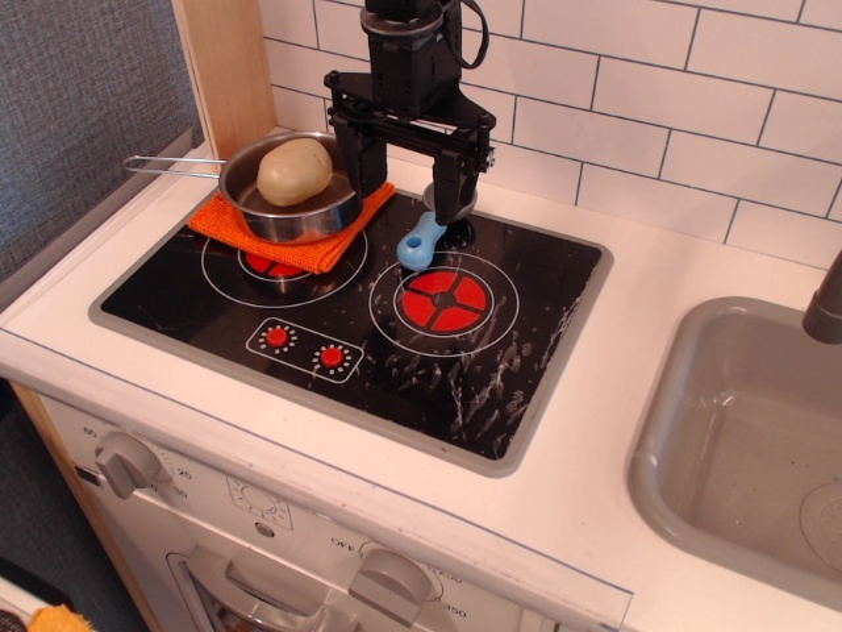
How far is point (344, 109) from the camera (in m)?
0.44
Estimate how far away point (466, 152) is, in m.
0.41
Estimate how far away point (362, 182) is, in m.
0.46
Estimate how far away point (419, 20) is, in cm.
37.8
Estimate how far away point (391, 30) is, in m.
0.38
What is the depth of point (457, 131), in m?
0.41
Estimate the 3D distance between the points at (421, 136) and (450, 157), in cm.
2.7
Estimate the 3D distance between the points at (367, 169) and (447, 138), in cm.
6.1
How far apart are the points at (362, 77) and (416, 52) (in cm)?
6.0
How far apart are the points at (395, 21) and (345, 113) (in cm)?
7.1
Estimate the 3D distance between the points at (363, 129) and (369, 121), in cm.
0.7
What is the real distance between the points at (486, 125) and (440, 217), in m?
0.06
